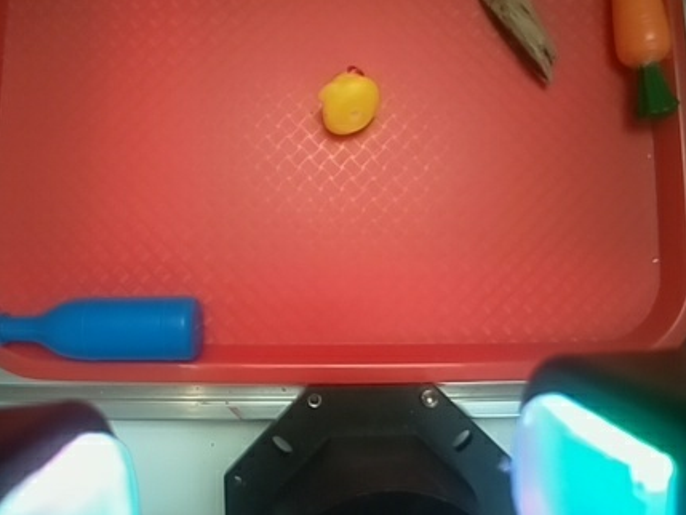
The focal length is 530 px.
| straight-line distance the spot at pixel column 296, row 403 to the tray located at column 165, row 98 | 0.181 m. |
